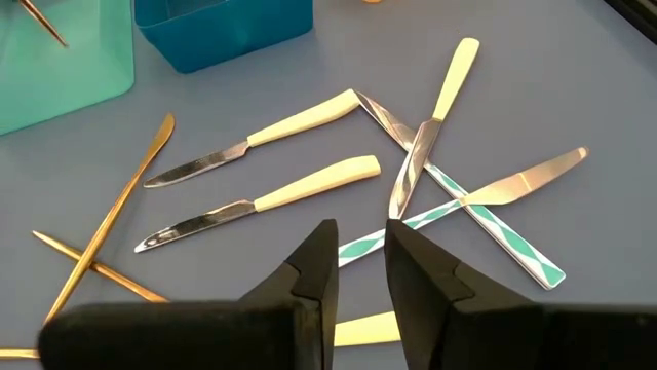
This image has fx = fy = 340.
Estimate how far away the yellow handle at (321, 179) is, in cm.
28.5
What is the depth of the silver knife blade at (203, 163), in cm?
31.9
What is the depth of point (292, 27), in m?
0.373
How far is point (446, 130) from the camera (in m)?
0.298
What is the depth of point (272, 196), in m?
0.281
